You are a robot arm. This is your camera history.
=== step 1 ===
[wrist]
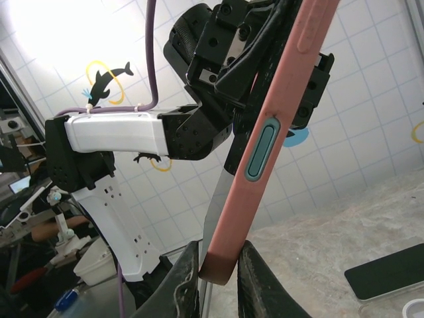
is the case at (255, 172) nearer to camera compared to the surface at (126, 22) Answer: Yes.
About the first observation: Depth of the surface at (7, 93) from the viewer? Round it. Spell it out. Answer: Seventy-five centimetres.
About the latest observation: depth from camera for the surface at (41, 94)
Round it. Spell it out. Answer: Seventy-seven centimetres.
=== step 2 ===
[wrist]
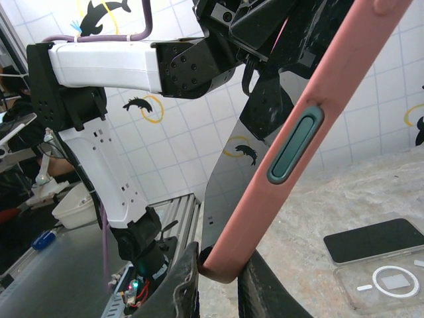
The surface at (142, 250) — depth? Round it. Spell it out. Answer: Forty-nine centimetres.
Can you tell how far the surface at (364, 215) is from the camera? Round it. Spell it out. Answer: Fifty-one centimetres.
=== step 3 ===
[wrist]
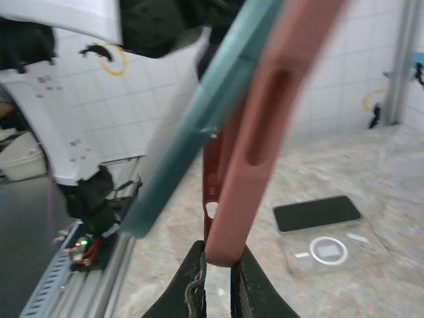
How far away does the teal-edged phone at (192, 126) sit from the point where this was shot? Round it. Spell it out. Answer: Five centimetres.
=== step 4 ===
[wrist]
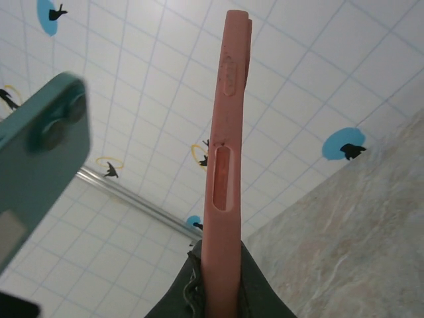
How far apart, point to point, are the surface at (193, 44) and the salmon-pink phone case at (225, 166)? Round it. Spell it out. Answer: Forty-five centimetres.
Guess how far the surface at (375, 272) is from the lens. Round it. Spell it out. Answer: Thirty-one centimetres.
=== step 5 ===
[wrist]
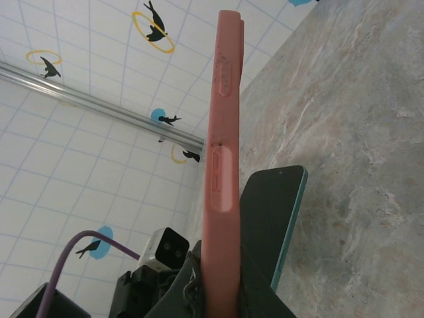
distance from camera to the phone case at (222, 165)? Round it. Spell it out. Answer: Eight centimetres.
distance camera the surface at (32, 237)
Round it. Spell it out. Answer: Sixty-two centimetres.
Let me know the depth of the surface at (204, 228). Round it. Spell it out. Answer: Seven centimetres.
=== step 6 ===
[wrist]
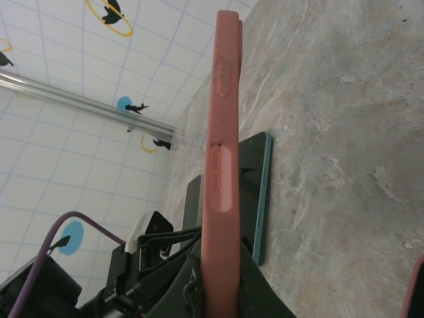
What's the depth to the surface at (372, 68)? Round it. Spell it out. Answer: Nineteen centimetres.
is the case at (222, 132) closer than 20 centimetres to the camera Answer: Yes.
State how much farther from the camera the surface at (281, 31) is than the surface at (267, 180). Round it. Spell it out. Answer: Six centimetres.
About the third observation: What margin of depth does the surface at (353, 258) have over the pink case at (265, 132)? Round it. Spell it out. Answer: Thirty-three centimetres.
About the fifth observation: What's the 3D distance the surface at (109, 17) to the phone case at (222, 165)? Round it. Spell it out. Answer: Fifty-nine centimetres.
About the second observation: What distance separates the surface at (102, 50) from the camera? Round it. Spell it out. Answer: Thirty centimetres.
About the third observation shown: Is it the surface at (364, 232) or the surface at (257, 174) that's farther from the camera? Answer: The surface at (364, 232).
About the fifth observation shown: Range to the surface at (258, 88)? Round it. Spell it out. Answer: Fifty-four centimetres.
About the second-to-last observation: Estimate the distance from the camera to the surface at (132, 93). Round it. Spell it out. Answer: Seventy-four centimetres.
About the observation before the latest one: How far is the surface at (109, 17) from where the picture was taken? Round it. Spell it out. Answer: Fifty-three centimetres.
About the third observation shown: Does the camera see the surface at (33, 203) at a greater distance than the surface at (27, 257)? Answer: Yes.
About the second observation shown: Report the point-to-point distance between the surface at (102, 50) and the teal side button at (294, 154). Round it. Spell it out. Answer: Thirty-one centimetres.
